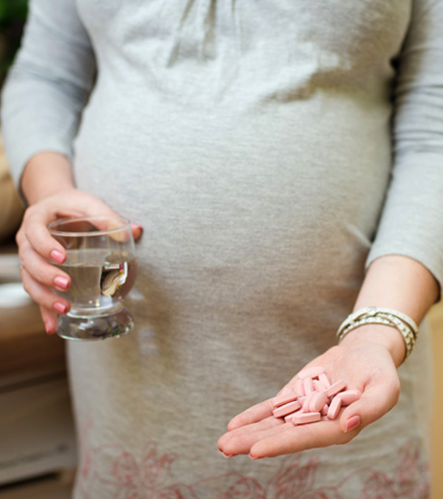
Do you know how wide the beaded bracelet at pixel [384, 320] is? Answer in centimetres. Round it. About 6cm.
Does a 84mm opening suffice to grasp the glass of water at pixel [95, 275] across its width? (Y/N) Y.
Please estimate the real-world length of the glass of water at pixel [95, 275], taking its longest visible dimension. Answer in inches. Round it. About 4in.
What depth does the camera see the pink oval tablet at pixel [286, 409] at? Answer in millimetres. About 645mm.
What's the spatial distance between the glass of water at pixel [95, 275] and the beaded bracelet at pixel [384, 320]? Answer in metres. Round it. About 0.22m.
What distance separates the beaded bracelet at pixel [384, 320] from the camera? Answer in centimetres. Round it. About 70cm.
